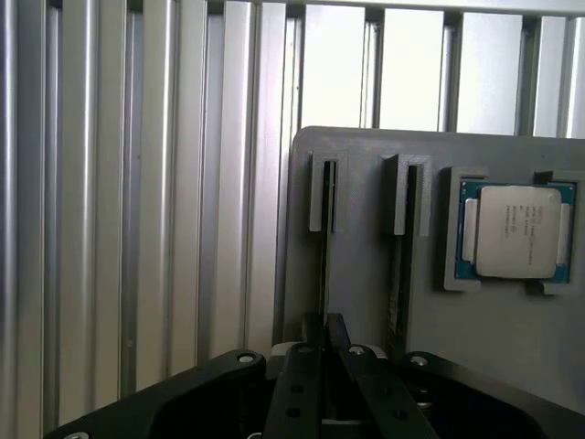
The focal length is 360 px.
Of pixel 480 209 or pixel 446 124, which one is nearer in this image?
pixel 480 209

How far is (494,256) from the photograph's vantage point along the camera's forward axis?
16.2 centimetres

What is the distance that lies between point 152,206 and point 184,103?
0.054 m

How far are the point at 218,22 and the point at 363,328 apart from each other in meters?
0.171

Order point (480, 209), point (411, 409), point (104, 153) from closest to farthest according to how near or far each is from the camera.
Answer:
1. point (411, 409)
2. point (480, 209)
3. point (104, 153)

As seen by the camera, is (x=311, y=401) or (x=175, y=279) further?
(x=175, y=279)

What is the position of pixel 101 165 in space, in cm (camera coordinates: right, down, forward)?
(-9.7, -2.9, 18.2)

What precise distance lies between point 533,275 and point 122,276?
7.82 inches

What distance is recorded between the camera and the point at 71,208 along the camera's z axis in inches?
7.17

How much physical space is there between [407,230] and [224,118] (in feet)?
0.341

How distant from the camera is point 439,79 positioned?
0.594 feet

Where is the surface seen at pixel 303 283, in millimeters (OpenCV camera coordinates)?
(6, 29, 179)

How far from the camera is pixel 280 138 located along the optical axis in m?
0.182

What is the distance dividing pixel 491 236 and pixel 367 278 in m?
0.059

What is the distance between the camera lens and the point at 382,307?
6.94 inches

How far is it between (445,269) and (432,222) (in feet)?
0.076

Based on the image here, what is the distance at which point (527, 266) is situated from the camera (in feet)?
0.532

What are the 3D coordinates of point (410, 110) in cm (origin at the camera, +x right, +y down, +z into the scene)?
(6.0, -5.7, 18.1)

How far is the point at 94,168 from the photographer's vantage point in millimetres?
183

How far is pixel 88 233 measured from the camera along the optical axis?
183 millimetres

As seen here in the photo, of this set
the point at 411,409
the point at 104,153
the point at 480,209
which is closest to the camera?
the point at 411,409

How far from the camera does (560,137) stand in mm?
182

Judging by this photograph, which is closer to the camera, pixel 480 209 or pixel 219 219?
pixel 480 209
